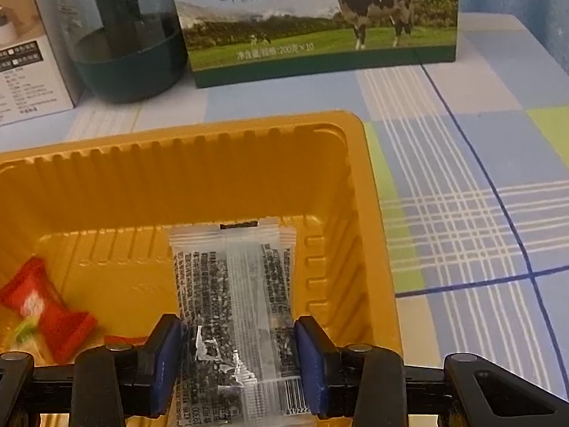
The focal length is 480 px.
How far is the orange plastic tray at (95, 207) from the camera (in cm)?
31.6
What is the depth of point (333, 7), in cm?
41.8
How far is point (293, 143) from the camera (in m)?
0.292
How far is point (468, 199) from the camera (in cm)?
31.5
